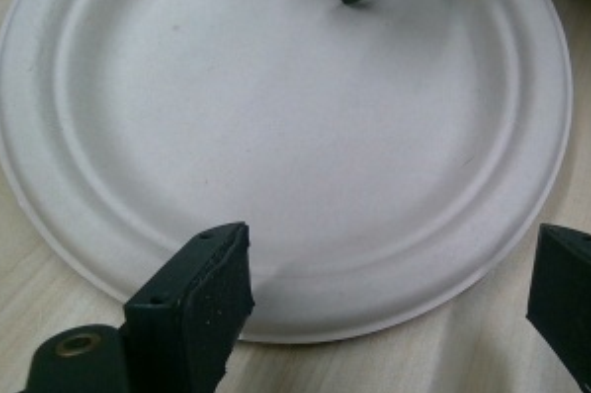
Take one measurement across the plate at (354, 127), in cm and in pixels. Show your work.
Real span: about 16.4 cm
Opposite edges: (4, 168), (556, 168)
Apparent span = 556 - 4 = 552 px
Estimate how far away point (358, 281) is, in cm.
12.0
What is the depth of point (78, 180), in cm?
12.0
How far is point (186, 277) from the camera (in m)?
0.067
